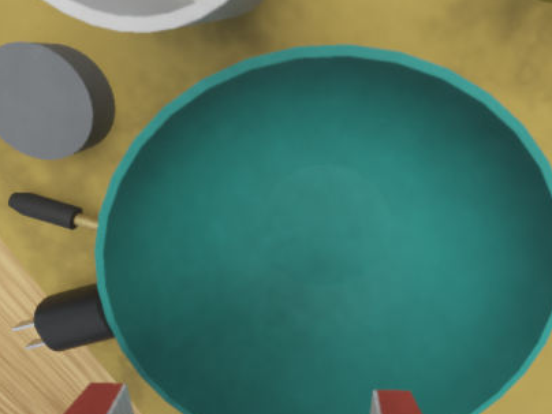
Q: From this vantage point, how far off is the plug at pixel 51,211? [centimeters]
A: 20.5 cm
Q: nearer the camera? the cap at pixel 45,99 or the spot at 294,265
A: the cap at pixel 45,99
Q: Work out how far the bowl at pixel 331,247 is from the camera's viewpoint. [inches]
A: 8.1 in
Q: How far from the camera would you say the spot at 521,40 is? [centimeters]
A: 16.9 cm
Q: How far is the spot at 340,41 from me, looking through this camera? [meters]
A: 0.176 m
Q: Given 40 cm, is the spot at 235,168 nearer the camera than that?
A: yes
